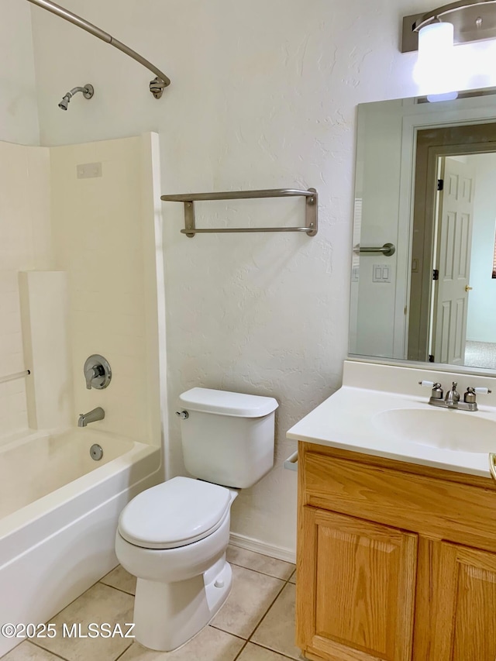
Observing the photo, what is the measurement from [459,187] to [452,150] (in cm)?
12

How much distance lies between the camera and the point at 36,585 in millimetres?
1684

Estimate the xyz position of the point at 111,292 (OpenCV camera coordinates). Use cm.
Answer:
(-64, -18, 229)

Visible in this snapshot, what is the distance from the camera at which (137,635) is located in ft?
5.41

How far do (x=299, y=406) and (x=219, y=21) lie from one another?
1521 mm

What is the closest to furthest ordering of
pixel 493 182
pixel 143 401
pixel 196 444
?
pixel 493 182, pixel 196 444, pixel 143 401

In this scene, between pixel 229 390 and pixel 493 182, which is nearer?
pixel 493 182

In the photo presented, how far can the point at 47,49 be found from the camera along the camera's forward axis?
7.47 ft

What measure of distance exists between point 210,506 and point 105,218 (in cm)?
137

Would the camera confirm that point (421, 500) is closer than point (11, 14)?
Yes

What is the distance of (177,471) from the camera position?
2.28 metres

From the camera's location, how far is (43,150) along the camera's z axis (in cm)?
234

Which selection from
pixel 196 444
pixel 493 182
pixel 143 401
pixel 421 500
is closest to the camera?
pixel 421 500

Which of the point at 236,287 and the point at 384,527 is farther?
the point at 236,287

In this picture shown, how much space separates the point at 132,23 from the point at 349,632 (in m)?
2.38

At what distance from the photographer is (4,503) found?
2143mm

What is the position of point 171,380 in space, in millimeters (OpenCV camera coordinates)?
(-349, 230, 2230)

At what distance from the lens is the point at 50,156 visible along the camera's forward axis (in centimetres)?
235

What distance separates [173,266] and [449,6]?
1337 mm

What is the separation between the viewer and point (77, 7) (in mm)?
2170

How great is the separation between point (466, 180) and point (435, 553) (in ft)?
3.68

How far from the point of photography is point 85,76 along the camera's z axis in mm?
2197

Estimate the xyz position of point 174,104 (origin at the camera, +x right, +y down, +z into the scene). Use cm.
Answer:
(-30, -93, 201)
